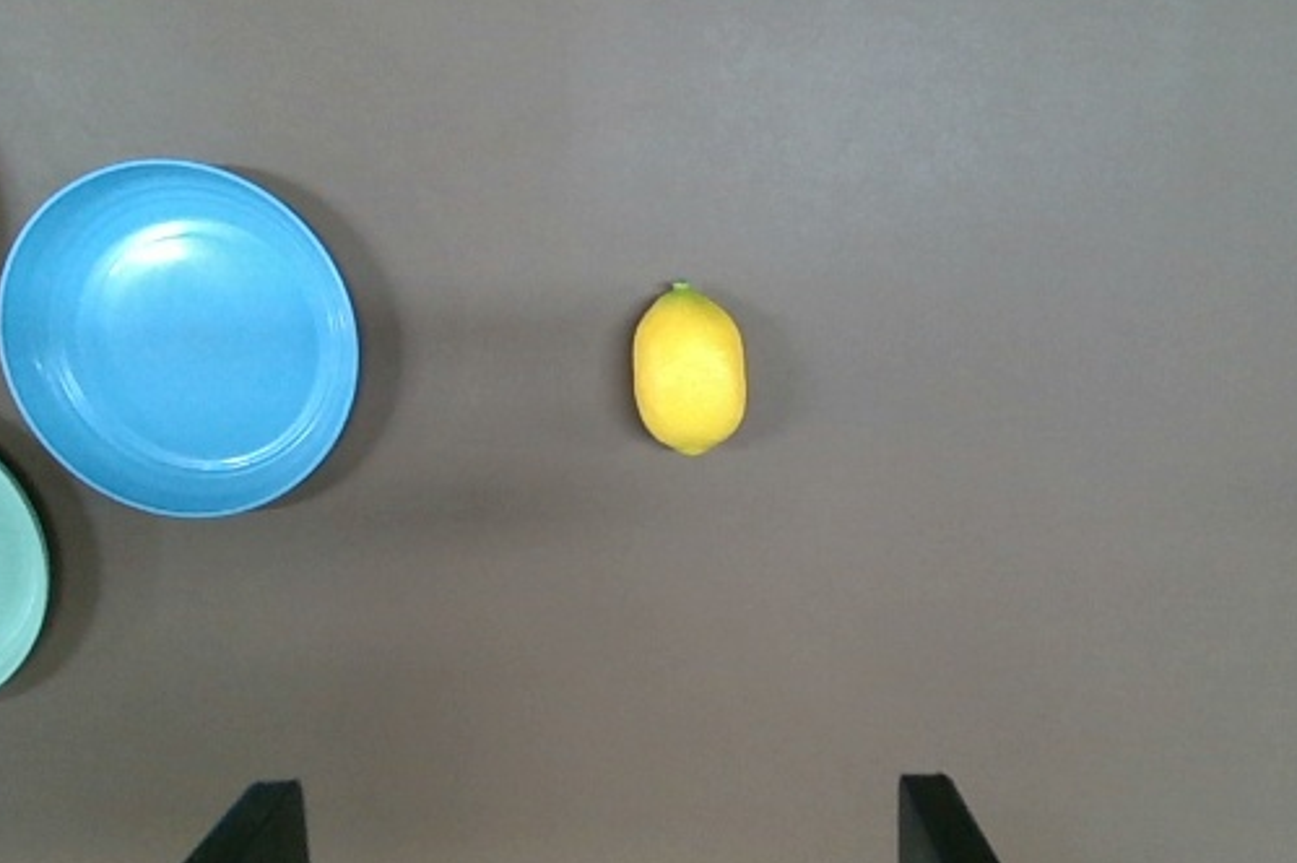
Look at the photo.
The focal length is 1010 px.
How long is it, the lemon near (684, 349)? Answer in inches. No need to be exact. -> approximately 4in
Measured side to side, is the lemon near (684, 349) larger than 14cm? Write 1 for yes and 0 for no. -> 0
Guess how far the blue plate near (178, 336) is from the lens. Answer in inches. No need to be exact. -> approximately 22in
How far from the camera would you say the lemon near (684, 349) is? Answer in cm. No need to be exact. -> approximately 52cm
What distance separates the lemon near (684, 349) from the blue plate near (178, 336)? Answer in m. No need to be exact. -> approximately 0.29m
